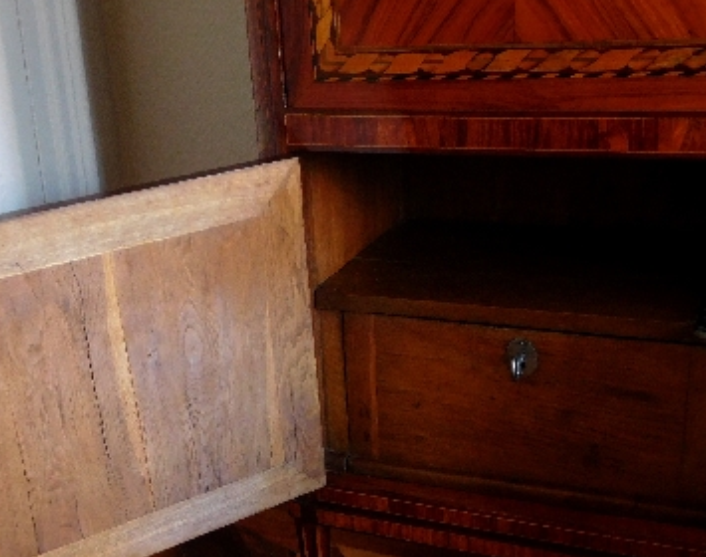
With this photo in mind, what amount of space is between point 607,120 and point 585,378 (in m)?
0.24

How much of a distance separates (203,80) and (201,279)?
0.51 meters

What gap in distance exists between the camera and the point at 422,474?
92 cm

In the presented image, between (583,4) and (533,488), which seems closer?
(583,4)

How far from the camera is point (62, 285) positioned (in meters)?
0.75

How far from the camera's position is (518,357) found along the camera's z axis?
0.84m

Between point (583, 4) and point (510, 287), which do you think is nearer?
point (583, 4)

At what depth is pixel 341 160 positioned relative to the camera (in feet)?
3.10

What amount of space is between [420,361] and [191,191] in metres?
0.27

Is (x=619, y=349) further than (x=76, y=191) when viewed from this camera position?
No

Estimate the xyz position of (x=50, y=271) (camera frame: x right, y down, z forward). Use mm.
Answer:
(-236, -5, 738)

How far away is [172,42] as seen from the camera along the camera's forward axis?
4.07 ft

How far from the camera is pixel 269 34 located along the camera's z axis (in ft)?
2.68

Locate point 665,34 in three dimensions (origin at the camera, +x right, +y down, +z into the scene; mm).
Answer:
(234, -183, 693)

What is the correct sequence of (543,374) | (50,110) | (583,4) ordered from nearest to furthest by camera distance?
(583,4)
(543,374)
(50,110)

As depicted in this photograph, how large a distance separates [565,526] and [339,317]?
11.3 inches

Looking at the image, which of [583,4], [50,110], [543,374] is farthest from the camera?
[50,110]

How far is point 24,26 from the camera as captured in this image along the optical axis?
1.16m

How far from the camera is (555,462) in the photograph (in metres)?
0.86

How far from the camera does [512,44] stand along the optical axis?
29.1 inches

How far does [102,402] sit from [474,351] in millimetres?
333

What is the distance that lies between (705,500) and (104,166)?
883mm

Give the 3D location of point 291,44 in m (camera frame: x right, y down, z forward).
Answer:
(-0.05, -0.20, 0.81)
